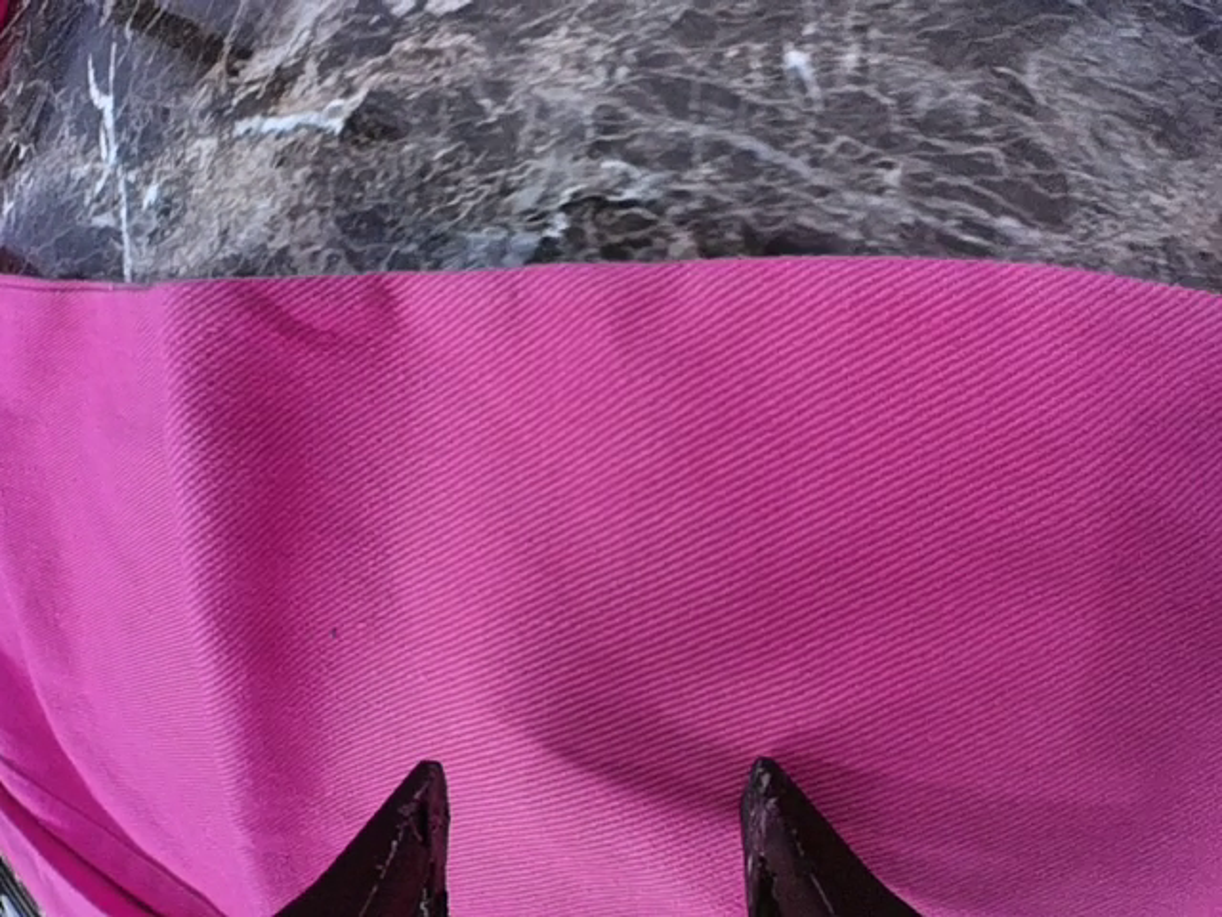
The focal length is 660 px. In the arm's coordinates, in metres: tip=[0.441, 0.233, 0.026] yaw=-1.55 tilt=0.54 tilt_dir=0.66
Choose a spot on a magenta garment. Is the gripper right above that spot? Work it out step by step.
Magenta garment: pixel (583, 535)
Where the gripper would land: (612, 769)
Offset right in the picture: about -0.004 m
Offset up in the picture: about 0.040 m
Picture right, in the arm's axes = (cos(yaw), sin(yaw)) = (cos(-1.55), sin(-1.55)) = (0.021, -1.000)
Picture up, in the arm's axes = (-sin(yaw), cos(yaw)) = (1.000, 0.021)
Move = offset right * picture right + offset up * picture up = -0.004 * (0.021, -1.000) + 0.040 * (1.000, 0.021) = (0.040, 0.005) m
Goal = tip + move = (0.441, 0.233) + (0.040, 0.005) = (0.481, 0.238) m
Distance to move = sqrt(0.040^2 + 0.005^2) = 0.040 m
Lined up (within 0.02 m)? 0.040 >= 0.02, so no
